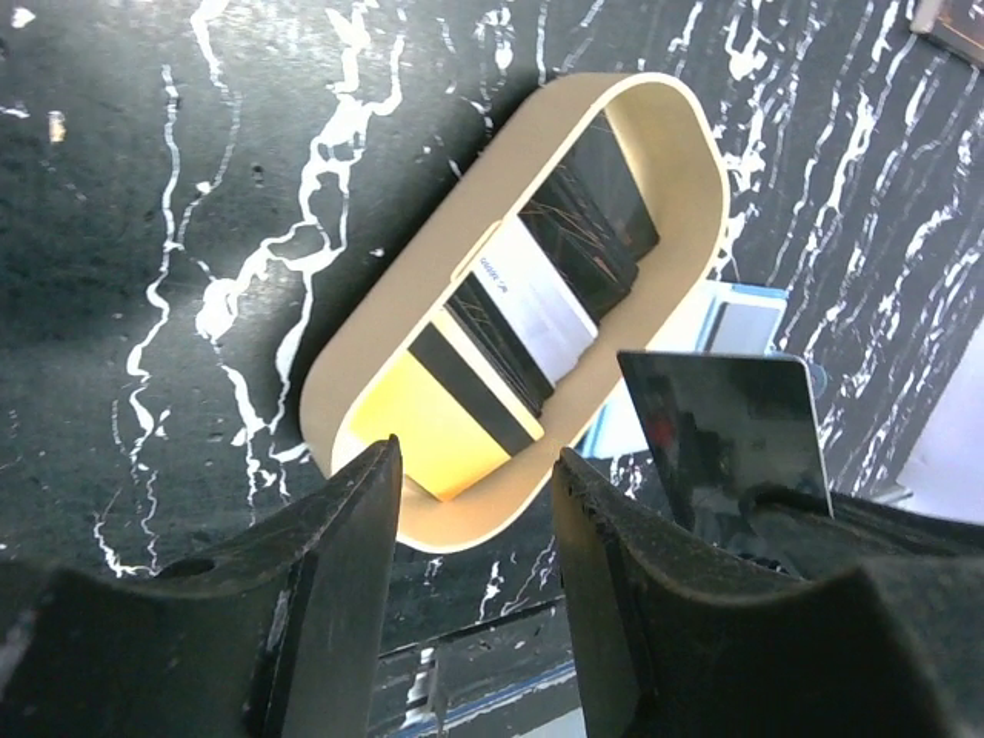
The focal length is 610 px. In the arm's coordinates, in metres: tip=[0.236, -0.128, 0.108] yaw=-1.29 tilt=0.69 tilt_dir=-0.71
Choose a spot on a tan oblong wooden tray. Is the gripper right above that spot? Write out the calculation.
Tan oblong wooden tray: pixel (657, 119)
Spot straight below the gripper: (377, 363)
Gap right in the image ≈ 0.126 m
Gap up in the image ≈ 0.062 m
Image right, in the arm's axes = (cos(yaw), sin(yaw)) = (cos(-1.29), sin(-1.29)) = (0.277, -0.961)
Image up, in the arm's axes = (-sin(yaw), cos(yaw)) = (0.961, 0.277)
Move = gap right * image right + gap up * image up = 0.126 * (0.277, -0.961) + 0.062 * (0.961, 0.277) = (0.094, -0.104) m
Goal = tip + move = (0.236, -0.128) + (0.094, -0.104) = (0.330, -0.232) m
Length of the move = sqrt(0.094^2 + (-0.104)^2) = 0.140 m
Lined up (within 0.02 m)? 0.140 >= 0.02, so no
